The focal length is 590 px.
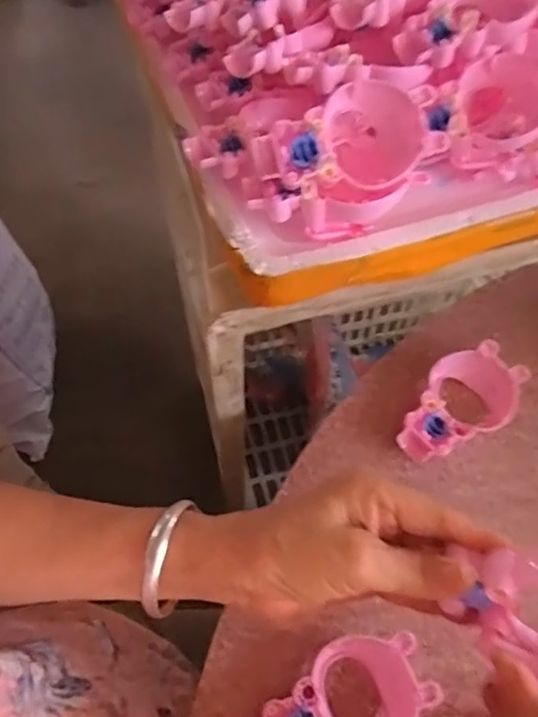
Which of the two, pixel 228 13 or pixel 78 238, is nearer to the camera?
pixel 228 13

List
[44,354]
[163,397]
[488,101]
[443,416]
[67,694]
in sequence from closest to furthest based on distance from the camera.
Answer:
1. [67,694]
2. [488,101]
3. [443,416]
4. [44,354]
5. [163,397]

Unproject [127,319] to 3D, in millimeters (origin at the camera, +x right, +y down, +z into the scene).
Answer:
(-360, -100, 1503)

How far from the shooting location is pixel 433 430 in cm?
41.6

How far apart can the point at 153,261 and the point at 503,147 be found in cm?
127.4

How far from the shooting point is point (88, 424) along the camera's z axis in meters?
1.332

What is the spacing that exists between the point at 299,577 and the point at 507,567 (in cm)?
9.6

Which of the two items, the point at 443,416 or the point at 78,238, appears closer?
the point at 443,416

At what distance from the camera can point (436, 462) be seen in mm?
415

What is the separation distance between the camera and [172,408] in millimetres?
1309

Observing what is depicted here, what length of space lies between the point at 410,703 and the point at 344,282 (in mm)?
241

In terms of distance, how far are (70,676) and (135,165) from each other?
143.7cm

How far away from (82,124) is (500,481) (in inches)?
64.36

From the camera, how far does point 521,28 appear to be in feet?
1.158

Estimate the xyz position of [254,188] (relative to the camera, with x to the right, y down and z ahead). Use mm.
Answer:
(-8, -98, 340)

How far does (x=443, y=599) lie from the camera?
278mm

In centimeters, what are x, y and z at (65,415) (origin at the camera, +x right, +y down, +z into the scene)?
(-46.9, 13.1, 135.4)

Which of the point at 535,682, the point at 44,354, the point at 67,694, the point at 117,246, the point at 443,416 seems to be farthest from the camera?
the point at 117,246

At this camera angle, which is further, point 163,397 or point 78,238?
point 78,238

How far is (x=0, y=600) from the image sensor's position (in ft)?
1.048

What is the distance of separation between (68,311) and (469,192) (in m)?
1.290

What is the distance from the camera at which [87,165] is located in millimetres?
1619

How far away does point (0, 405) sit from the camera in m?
1.123
